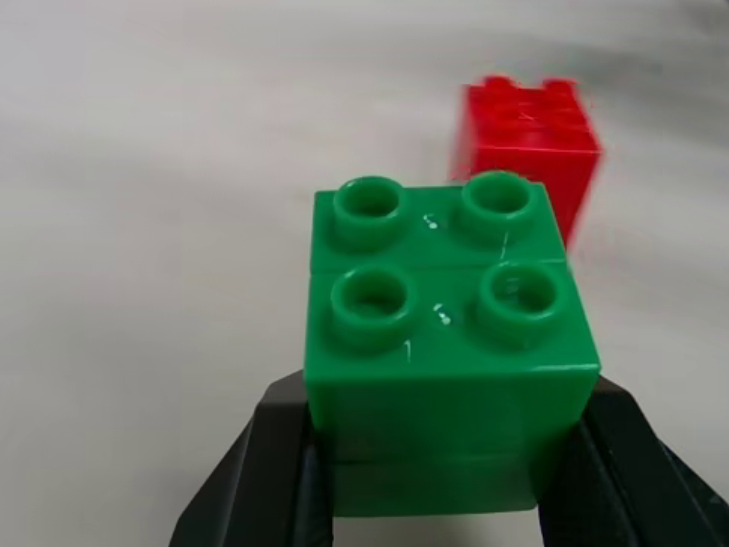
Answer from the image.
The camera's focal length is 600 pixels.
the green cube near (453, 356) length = 4.7 cm
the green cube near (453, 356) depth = 6.8 cm
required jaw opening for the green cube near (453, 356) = 3.3 cm
